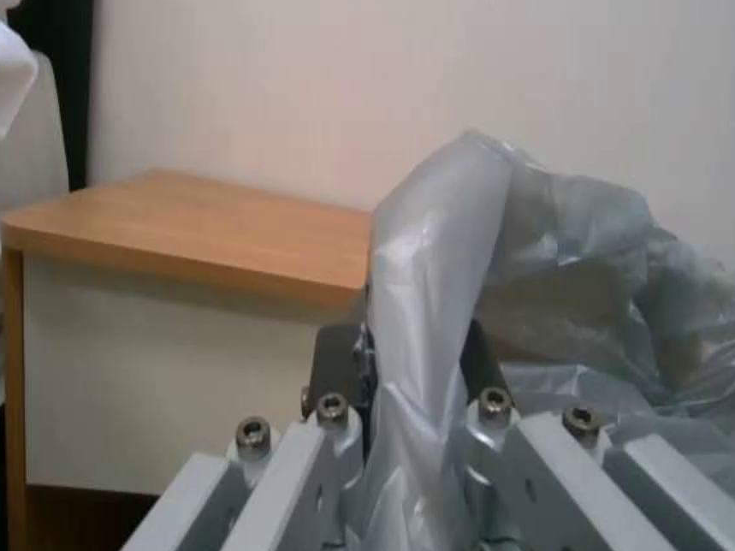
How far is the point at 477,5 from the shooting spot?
0.590m

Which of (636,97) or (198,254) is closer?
(198,254)

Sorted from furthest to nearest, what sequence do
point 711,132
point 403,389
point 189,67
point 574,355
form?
1. point 711,132
2. point 189,67
3. point 574,355
4. point 403,389

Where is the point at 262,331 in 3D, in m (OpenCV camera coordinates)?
(-0.085, 0.034, 0.332)

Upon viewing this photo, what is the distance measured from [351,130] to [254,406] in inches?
14.69

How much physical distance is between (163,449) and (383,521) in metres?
0.306

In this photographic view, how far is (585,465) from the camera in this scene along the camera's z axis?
0.249ft

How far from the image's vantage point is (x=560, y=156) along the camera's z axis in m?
0.661

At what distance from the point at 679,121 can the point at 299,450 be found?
798 mm

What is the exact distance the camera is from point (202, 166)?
23.55 inches

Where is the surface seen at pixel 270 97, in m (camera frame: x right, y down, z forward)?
(-0.139, -0.190, 0.592)

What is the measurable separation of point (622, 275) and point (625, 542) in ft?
0.348

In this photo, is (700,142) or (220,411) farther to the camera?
(700,142)

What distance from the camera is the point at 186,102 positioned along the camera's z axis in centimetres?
57.7

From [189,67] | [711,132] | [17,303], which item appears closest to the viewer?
[17,303]

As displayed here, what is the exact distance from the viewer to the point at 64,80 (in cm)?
51.9

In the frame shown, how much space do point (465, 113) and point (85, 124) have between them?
54.1 centimetres

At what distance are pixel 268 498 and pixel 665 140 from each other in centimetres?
79.7

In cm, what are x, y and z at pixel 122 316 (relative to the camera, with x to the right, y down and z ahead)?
(-18.8, 2.4, 31.2)

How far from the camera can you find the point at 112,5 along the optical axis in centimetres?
53.8

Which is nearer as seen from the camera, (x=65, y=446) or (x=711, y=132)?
(x=65, y=446)

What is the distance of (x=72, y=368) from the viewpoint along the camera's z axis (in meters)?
0.313

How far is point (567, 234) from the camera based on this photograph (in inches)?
5.71
